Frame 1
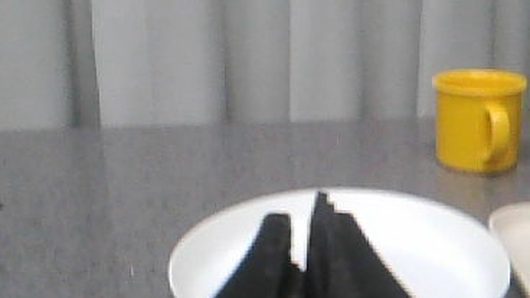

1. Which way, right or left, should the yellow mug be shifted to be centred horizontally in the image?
left
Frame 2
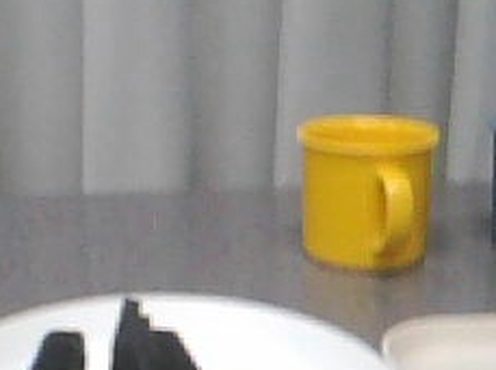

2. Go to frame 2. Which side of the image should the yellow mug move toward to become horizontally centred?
left
